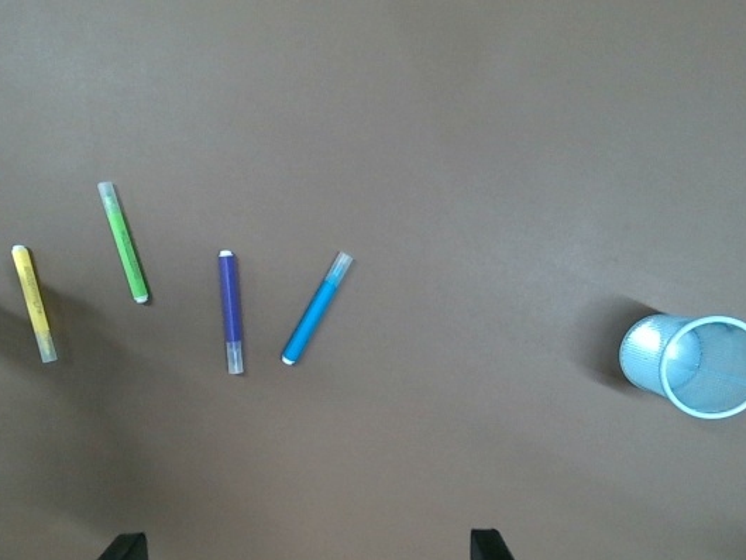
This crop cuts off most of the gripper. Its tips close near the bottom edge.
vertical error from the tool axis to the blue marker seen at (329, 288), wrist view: Up by 6.6 cm
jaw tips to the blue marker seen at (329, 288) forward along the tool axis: 41.9 cm
